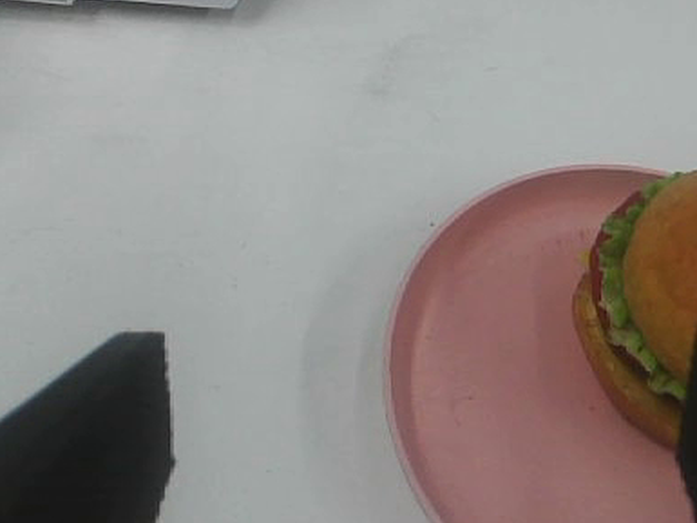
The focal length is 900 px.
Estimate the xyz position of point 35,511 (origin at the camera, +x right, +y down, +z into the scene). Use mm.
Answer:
(-28, 22, 88)

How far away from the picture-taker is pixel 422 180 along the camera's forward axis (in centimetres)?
46.1

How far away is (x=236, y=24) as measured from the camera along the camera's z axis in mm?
535

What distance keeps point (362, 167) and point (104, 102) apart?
14.9 cm

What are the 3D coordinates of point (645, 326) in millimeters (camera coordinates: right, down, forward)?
(105, 23, 319)

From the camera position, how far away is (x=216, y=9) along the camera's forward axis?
0.54 metres

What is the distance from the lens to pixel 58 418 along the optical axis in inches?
3.79

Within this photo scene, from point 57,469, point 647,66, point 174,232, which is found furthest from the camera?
point 647,66

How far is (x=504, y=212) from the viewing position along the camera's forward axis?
1.382 ft

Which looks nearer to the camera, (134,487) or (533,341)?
(134,487)

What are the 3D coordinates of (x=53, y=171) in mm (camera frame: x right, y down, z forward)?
(-149, -47, 473)

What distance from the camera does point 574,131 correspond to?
1.566 feet

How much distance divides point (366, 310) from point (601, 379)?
0.11m

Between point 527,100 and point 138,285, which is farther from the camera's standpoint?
point 527,100

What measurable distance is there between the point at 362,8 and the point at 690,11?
0.668 feet

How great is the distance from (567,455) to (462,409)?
0.04 meters

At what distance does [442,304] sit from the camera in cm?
40.5

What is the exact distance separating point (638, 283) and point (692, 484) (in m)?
0.21

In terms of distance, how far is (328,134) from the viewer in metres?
0.48

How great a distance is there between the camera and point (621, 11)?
0.54 m

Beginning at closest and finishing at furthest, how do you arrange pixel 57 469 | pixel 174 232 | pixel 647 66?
pixel 57 469, pixel 174 232, pixel 647 66

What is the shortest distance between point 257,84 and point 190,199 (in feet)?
0.29

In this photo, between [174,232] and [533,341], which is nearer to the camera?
[533,341]
